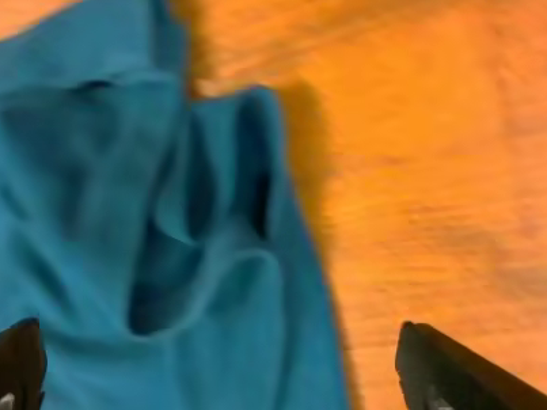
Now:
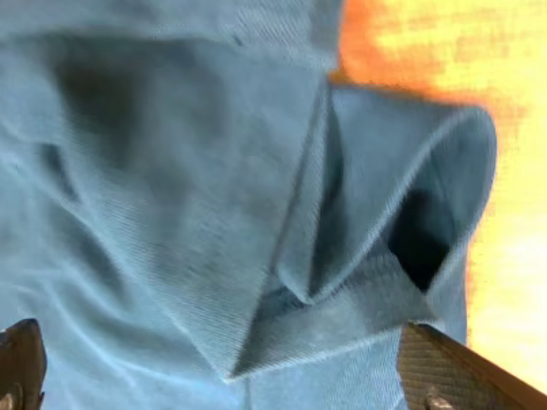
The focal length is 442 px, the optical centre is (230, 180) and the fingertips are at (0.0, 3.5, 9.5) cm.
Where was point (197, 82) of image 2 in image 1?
[99, 112]
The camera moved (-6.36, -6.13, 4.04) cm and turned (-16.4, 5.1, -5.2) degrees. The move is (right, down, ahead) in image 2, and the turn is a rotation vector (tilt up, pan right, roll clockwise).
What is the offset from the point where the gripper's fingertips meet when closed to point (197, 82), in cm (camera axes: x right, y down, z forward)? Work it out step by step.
Same point in image 1: (99, 112)
Lens distortion: small
Corrected for the turn = (99, 112) rotated by (16.4, -5.1, 5.2) degrees = (53, -48)
Disparity in x = 53 - 197 = -144 px
Pixels from centre = 53 - 230 = -177 px
Depth = (focal length · move right - pixels from centre · move ahead) / disparity = (442 · (-6.36) - (-177) · 4.04) / (-144) = (-2811.12 - (-715.08)) / (-144) = -2096.04 / (-144) = 14.6 cm
Right of the camera = (x - centre x) · depth / focal length = (197 - 230) · 14.6 / 442 = -1.1 cm
Down from the camera = (y - centre y) · depth / focal length = (82 - 180) · 14.6 / 442 = -3.2 cm
Offset = (right, down, depth) - fingertips = (-1.1, -3.2, 14.6) - (0.0, 3.5, 9.5) = (-1.1, -6.7, 5.1) cm
Would closing now pinch that exact spot? no
